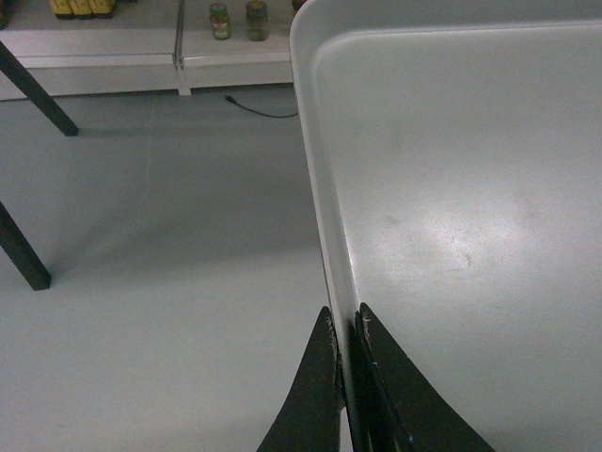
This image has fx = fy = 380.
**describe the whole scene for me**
Two dark gripper fingers reach in from the bottom edge and meet at the rim of a big white tray-like container, which looks empty apart from a few faint marks. Behind it is a plain grey floor with two dark leg-like bars at the left and a thin black cable. Along the top is a white shelf holding small jars and some yellow items.

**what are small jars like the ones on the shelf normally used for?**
Storing food or small items

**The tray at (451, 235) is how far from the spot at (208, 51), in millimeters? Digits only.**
1362

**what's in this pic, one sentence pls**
A wrist camera view of dark gripper fingers at the rim of a large white tray or bin, with a grey floor and a low white shelf behind it.

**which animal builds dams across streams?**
The beaver

